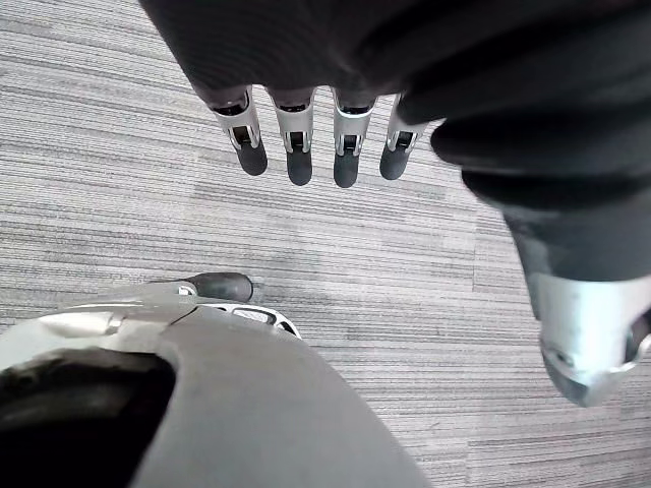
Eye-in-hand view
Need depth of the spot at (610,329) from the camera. 8.0cm
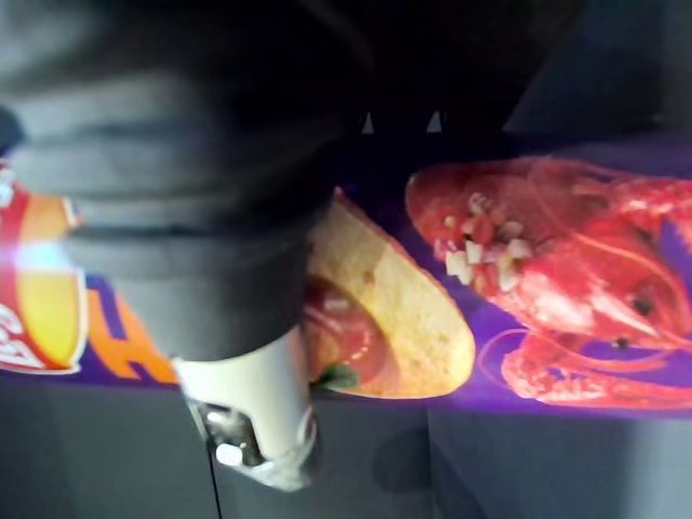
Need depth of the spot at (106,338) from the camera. 8.4cm
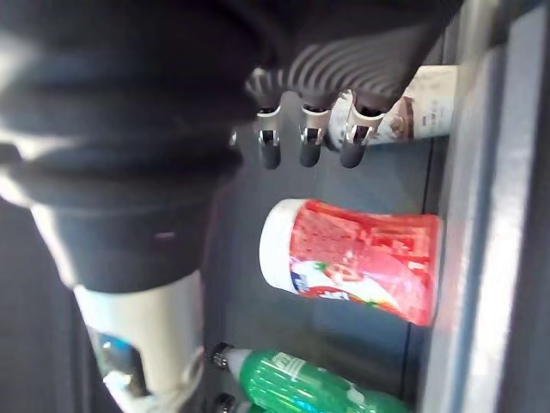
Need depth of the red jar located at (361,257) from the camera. 15.6cm
